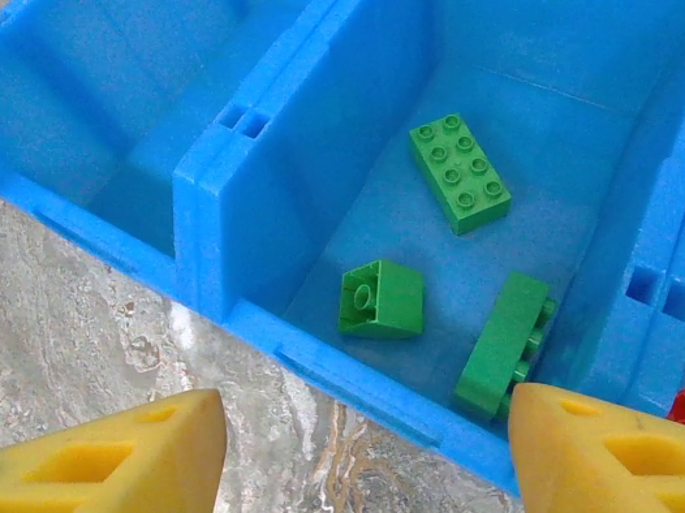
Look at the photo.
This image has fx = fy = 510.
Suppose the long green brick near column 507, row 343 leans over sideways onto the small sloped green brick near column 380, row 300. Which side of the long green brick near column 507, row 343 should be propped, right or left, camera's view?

left

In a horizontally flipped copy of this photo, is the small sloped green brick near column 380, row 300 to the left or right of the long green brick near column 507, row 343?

right

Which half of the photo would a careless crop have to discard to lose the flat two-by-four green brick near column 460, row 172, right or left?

right

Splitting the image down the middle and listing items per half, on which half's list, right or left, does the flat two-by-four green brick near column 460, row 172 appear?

right

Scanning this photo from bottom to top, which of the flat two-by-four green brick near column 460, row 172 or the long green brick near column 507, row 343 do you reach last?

the flat two-by-four green brick

